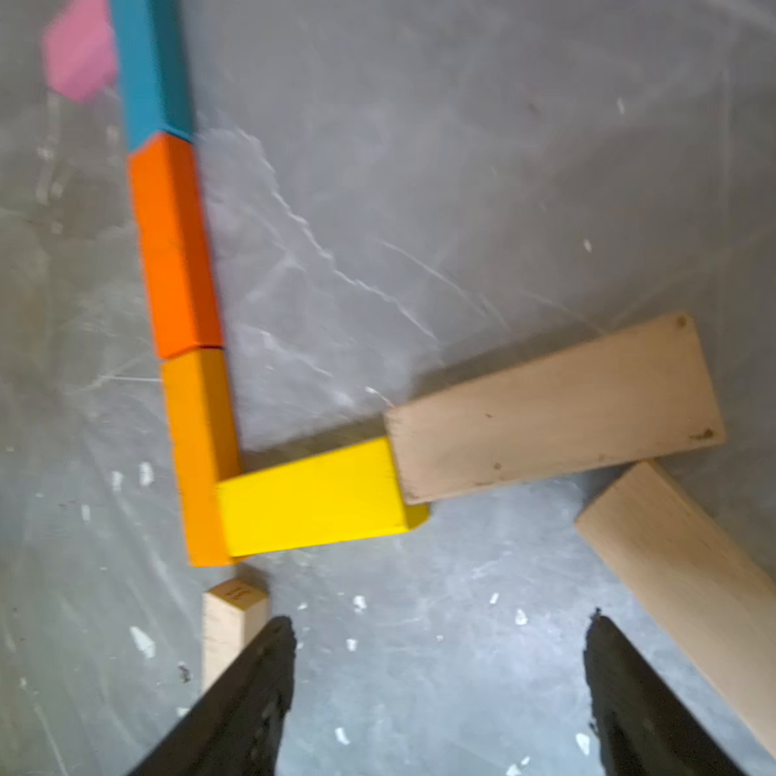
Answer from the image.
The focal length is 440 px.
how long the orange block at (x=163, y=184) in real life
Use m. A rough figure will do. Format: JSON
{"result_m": 0.09}

